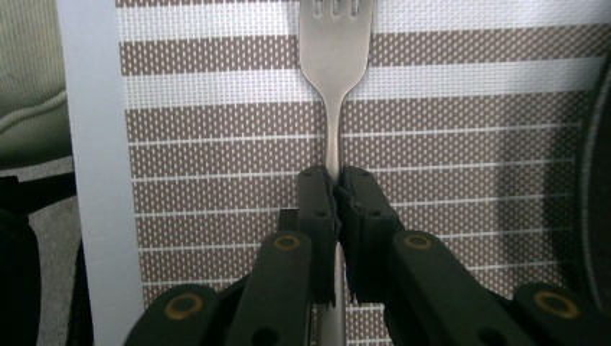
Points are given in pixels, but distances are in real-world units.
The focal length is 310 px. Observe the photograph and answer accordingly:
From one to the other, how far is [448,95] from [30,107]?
9.01 inches

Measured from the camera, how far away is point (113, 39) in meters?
0.10

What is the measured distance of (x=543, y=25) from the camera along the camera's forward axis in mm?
109

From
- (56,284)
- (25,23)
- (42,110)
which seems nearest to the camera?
(25,23)

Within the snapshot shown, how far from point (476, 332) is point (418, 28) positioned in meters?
0.10

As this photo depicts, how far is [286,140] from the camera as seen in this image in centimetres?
11.0

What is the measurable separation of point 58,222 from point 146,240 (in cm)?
67.8

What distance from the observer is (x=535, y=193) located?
11.5cm

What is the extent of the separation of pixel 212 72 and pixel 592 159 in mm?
123

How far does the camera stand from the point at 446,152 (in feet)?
0.37

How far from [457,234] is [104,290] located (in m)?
0.13

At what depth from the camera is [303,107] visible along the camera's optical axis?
109mm

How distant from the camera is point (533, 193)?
4.52 inches

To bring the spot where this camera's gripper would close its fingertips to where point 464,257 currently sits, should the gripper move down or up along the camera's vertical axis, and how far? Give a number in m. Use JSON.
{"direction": "down", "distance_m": 0.025}

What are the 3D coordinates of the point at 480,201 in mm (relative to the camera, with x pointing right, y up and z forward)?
(65, -10, 115)

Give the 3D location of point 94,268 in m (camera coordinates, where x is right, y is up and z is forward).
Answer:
(-0.077, -0.035, 0.114)

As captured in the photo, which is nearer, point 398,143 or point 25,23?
point 398,143

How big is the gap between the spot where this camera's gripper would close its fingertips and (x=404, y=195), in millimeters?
27

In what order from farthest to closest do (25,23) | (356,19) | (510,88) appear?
(25,23), (510,88), (356,19)

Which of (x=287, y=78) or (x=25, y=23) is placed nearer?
(x=287, y=78)

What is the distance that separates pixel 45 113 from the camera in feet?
0.63

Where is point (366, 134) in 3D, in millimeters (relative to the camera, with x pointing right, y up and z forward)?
(22, 13, 111)

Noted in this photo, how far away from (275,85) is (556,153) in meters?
0.10

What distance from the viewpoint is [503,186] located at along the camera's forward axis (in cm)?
11.4

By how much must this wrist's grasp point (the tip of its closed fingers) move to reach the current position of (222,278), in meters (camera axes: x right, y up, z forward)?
(-0.039, -0.032, 0.002)

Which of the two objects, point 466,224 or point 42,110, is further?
point 42,110

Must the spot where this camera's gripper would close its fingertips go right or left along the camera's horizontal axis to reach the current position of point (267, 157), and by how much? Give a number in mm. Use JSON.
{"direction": "left", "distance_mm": 22}
